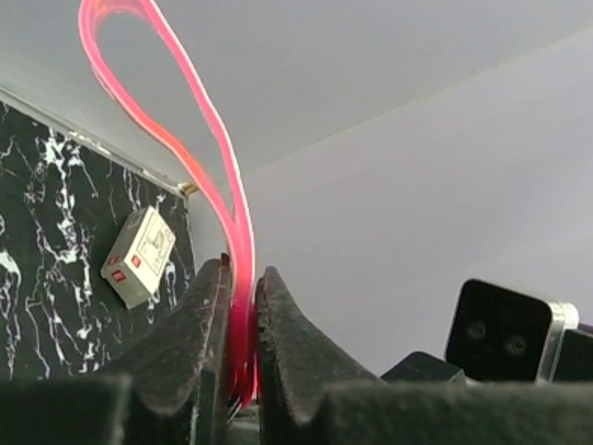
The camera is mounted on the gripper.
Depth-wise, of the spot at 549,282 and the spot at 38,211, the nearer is the spot at 38,211.
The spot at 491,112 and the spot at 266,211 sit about 32.7 centimetres from each other.
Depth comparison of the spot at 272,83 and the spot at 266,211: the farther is the spot at 266,211.
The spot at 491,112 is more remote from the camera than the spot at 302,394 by 68.7 centimetres.
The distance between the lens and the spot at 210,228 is 87.6 centimetres.
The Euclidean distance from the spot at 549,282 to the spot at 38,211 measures 54.9 centimetres.
